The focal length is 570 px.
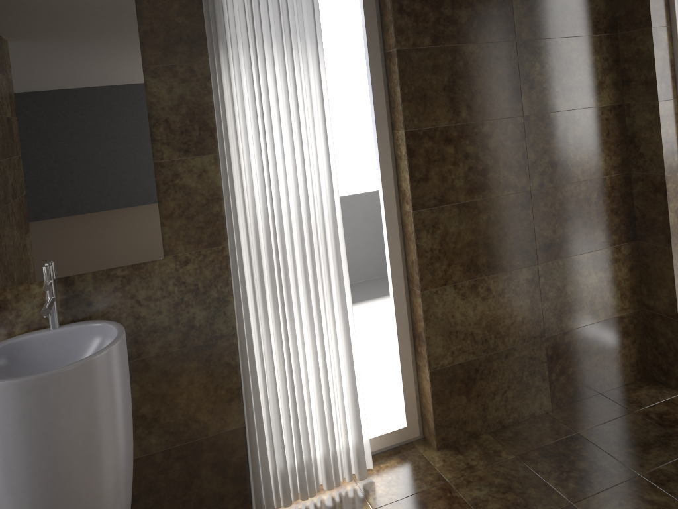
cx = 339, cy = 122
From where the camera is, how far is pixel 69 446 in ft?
5.35

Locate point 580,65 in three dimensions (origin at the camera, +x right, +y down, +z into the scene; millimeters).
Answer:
(1200, -286, 2846)

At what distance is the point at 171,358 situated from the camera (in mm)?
2149

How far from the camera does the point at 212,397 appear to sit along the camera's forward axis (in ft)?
7.21

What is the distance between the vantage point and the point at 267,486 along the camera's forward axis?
86.6 inches

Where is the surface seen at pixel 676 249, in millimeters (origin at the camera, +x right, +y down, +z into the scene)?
(1640, 616, 2781)

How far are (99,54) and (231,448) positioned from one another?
1.58 m

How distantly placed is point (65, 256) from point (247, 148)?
2.42 ft

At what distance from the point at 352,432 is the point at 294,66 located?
151cm

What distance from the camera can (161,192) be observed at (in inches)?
84.4

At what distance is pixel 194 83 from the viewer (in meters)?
2.19

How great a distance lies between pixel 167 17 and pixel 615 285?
2.50 m

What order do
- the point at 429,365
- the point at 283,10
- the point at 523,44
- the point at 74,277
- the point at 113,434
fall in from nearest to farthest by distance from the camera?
1. the point at 113,434
2. the point at 74,277
3. the point at 283,10
4. the point at 429,365
5. the point at 523,44

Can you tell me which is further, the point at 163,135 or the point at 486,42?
the point at 486,42

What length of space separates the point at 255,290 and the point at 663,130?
2063 millimetres

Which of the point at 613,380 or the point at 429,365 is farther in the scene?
the point at 613,380

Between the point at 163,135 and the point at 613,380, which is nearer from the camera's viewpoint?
the point at 163,135

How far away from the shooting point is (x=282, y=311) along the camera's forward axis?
226 cm

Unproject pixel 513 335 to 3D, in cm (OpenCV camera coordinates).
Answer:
(82, 100, 269)

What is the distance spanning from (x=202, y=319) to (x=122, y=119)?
813 mm

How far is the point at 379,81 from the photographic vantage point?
2.58m

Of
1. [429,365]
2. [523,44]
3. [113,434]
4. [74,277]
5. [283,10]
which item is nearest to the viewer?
[113,434]

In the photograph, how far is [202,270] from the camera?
219 cm
